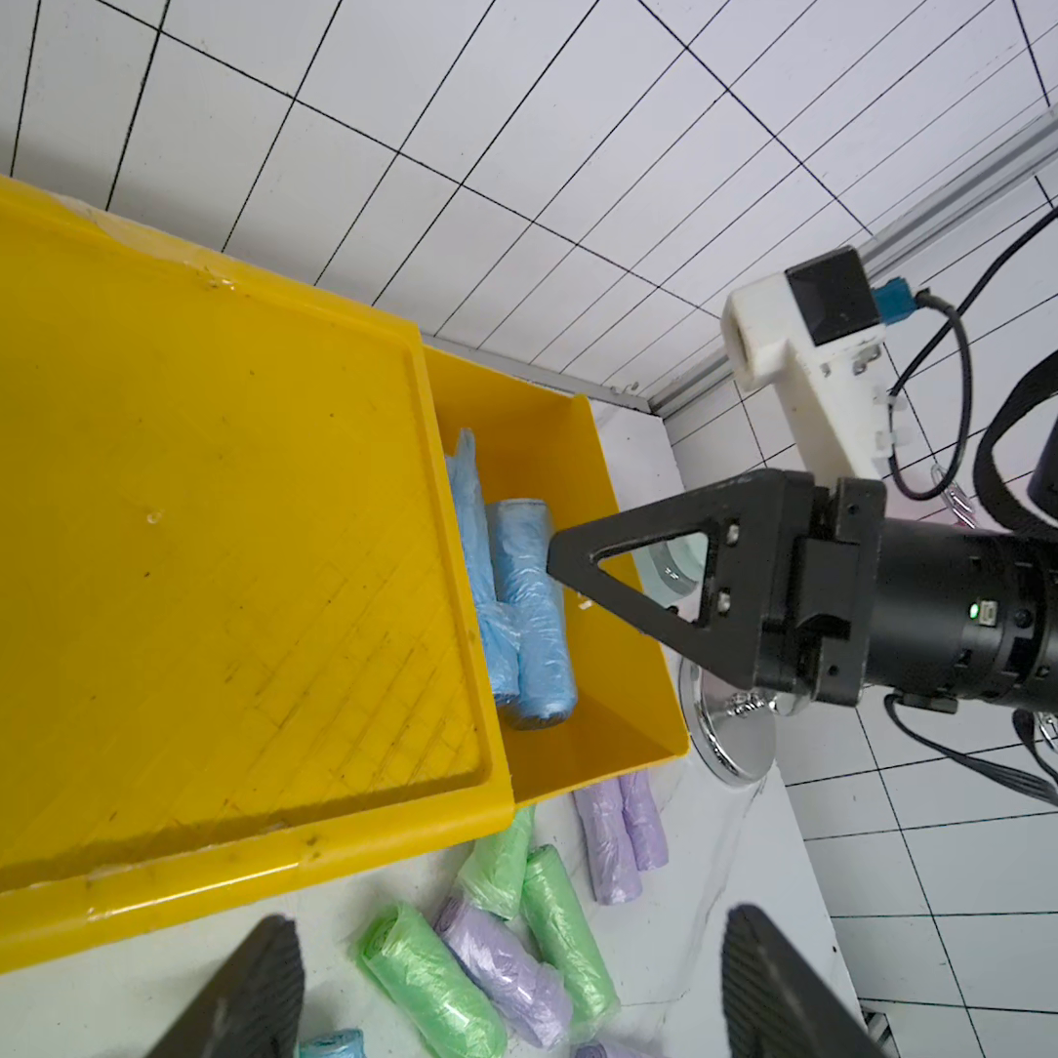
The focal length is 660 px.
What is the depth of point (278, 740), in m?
0.18
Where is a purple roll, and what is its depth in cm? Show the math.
Position in the image: (526, 989)
Opposite edges: (448, 898), (564, 1035)
Span in the image = sqrt((564 - 448)**2 + (1035 - 898)**2) = 180 px
True span ~ 11.1 cm
Distance from the camera = focal length * true span / span in the image = 660 * 11.1 / 180 = 40.7 cm
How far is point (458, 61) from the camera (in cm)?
42.4
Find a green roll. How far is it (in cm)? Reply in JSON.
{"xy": [416, 968], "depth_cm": 37.3}
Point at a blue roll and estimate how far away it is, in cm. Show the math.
Position in the image: (519, 517)
Opposite edges: (520, 499), (545, 726)
Span in the image = sqrt((545 - 520)**2 + (726 - 499)**2) = 228 px
True span ~ 10.2 cm
Distance from the camera = focal length * true span / span in the image = 660 * 10.2 / 228 = 29.5 cm
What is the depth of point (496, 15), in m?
0.41
